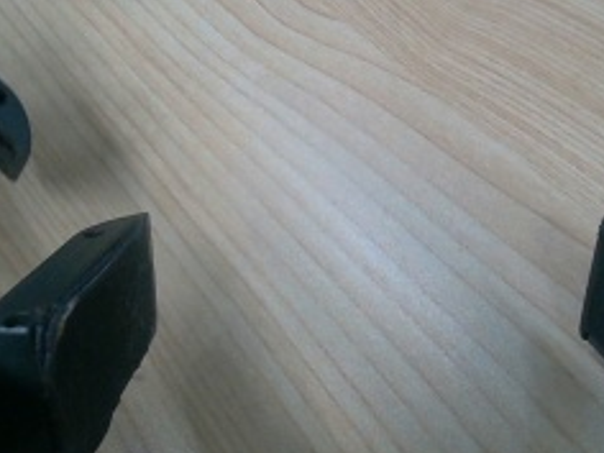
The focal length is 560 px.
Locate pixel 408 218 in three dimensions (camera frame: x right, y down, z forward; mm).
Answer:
(24, -2, 128)

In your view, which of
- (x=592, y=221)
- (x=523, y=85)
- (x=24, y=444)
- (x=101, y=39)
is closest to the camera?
(x=24, y=444)

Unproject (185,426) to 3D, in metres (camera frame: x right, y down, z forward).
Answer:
(-0.022, 0.038, 0.107)

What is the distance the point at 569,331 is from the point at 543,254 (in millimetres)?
18

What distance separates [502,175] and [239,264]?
6.6cm

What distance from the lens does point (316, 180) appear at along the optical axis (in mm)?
135

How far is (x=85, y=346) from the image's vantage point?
2.62 inches

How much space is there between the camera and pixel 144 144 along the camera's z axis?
14.5cm

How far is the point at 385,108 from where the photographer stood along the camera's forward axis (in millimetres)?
146

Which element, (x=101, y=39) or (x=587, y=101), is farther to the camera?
(x=101, y=39)

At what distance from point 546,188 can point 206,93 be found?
0.092m

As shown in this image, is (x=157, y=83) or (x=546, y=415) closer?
(x=546, y=415)

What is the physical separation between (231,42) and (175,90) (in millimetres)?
24

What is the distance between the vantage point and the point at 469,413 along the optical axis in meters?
0.104

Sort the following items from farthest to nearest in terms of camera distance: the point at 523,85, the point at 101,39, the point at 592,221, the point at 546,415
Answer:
the point at 101,39 > the point at 523,85 > the point at 592,221 > the point at 546,415

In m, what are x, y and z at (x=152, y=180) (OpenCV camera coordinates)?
(-0.037, -0.011, 0.139)

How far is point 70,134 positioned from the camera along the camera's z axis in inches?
5.87

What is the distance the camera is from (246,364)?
0.112 m

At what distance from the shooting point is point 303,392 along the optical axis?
0.109 m

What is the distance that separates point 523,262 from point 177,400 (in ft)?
0.255

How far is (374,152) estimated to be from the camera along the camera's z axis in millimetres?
138

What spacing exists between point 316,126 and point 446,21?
0.181ft

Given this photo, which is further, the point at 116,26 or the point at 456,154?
the point at 116,26
